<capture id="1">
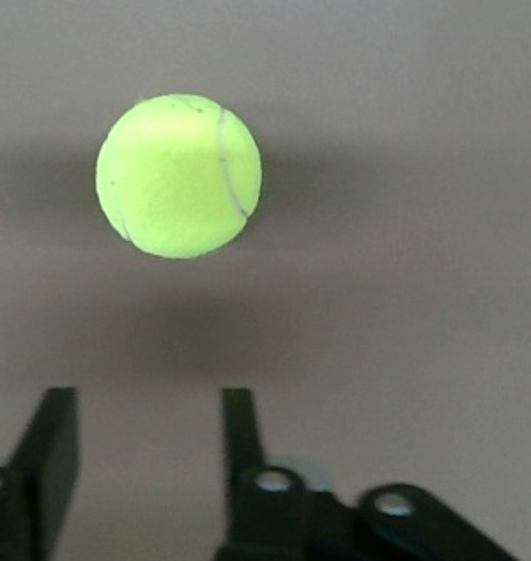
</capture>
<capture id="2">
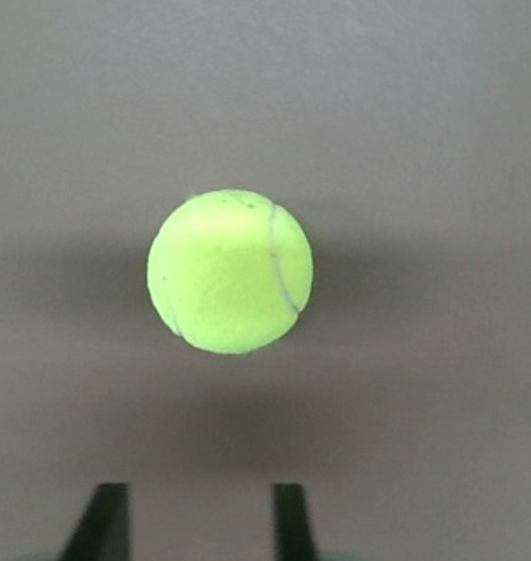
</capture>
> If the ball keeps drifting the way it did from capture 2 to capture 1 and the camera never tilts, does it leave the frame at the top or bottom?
Top
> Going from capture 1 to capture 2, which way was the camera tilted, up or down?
Up
